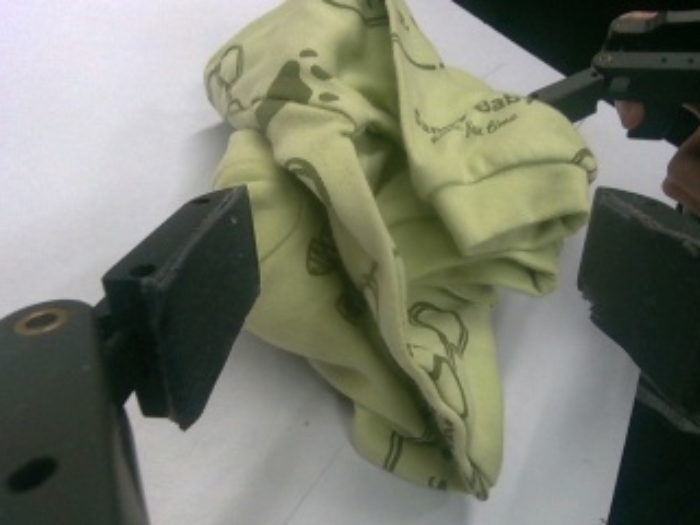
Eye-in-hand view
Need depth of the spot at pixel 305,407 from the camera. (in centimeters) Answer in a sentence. The estimated depth of the spot at pixel 305,407 from the camera is 18.8 cm.
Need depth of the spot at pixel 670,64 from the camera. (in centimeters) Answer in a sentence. The estimated depth of the spot at pixel 670,64 from the camera is 18.7 cm.
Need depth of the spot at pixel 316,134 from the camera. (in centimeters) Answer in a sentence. The estimated depth of the spot at pixel 316,134 from the camera is 14.3 cm.
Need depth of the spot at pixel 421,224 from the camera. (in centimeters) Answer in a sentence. The estimated depth of the spot at pixel 421,224 from the camera is 15.9 cm.
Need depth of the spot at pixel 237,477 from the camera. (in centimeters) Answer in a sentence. The estimated depth of the spot at pixel 237,477 from the camera is 16.6 cm.
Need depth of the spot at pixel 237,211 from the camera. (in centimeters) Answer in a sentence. The estimated depth of the spot at pixel 237,211 from the camera is 9.9 cm.
